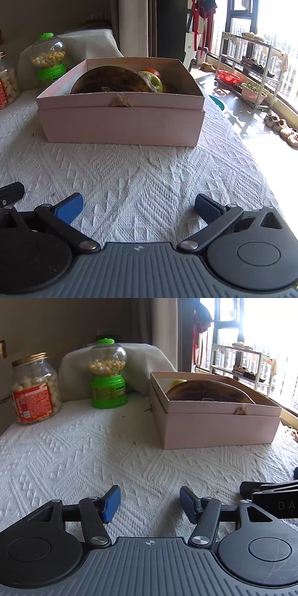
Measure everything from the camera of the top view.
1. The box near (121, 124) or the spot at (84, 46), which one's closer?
The nearer one is the box near (121, 124).
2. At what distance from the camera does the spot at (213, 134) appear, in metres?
It's 0.237 m away.
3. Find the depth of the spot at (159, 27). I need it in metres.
That's 0.729 m.
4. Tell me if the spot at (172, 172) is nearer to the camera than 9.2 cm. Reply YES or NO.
NO
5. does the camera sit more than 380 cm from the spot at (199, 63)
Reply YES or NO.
NO
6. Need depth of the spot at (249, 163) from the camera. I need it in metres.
0.194 m.
